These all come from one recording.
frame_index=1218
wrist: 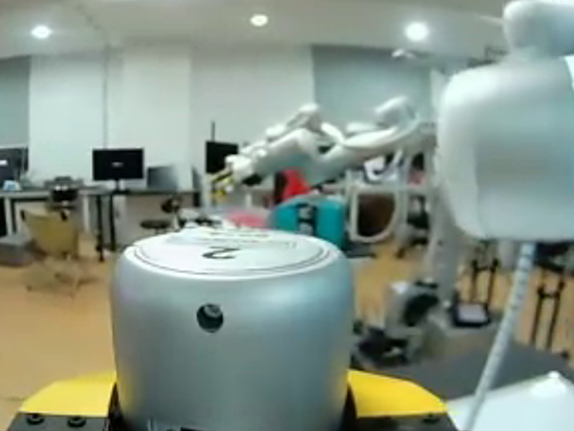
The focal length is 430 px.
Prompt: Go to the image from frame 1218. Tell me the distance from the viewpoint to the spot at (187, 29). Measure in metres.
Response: The spot at (187, 29) sits 4.18 metres from the camera.

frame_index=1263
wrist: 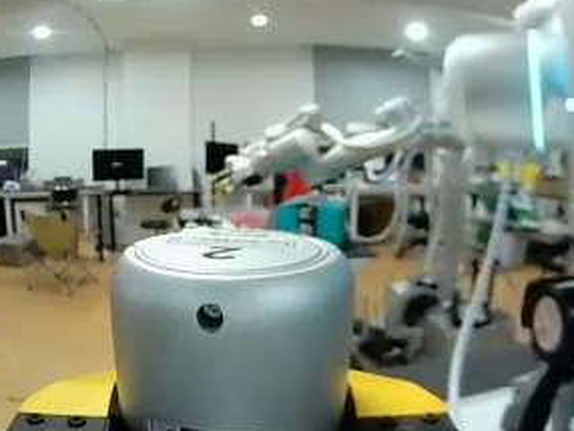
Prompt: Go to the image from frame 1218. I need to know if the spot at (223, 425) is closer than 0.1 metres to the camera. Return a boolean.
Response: true

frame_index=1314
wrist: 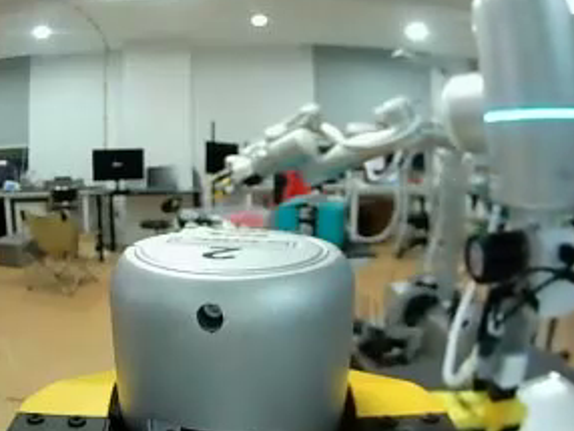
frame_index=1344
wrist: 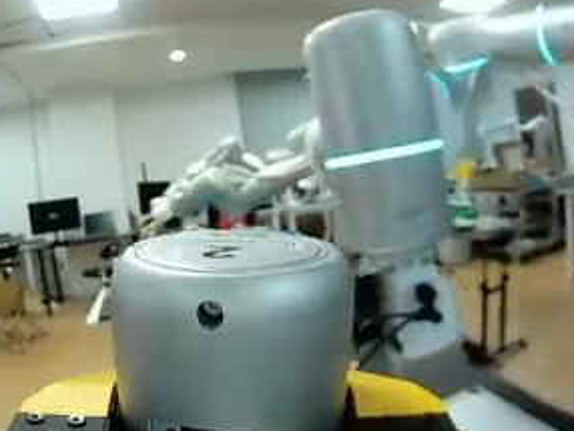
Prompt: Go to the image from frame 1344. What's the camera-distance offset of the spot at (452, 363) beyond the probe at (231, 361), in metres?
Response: The spot at (452, 363) is more remote from the camera than the probe at (231, 361) by 0.59 metres.

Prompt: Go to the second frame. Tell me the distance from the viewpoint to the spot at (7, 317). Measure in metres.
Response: Judging by eye, the spot at (7, 317) is 2.49 metres from the camera.

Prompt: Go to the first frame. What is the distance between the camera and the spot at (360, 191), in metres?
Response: The camera sees the spot at (360, 191) at a depth of 4.75 metres.

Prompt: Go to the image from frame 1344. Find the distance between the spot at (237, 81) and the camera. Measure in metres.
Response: Measured from the camera, the spot at (237, 81) is 4.83 metres away.

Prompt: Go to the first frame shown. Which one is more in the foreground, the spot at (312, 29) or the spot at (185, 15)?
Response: Out of the spot at (312, 29) and the spot at (185, 15), closest to the camera is the spot at (185, 15).

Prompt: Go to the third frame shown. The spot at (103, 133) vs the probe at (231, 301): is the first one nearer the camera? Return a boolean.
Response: false

